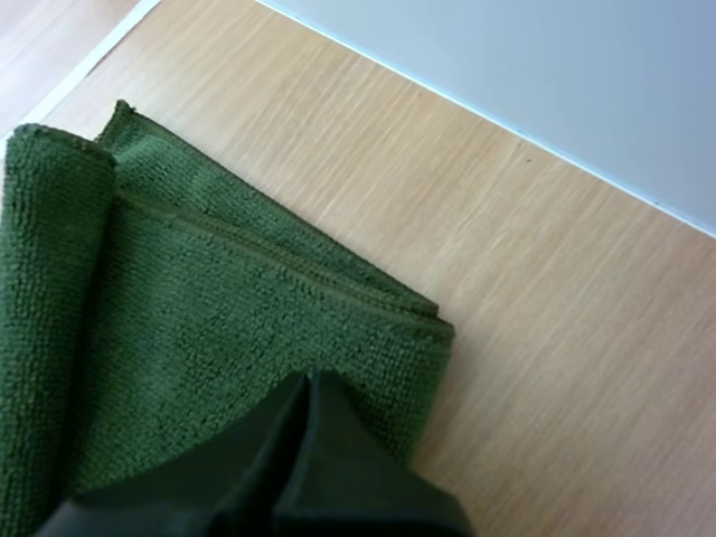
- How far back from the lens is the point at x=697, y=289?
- 119 mm.
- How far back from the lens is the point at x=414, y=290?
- 140 mm.
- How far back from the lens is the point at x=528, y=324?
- 127 mm.
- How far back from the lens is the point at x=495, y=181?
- 144 mm.
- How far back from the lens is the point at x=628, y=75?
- 142 mm.
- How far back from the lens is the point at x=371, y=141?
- 162 mm.
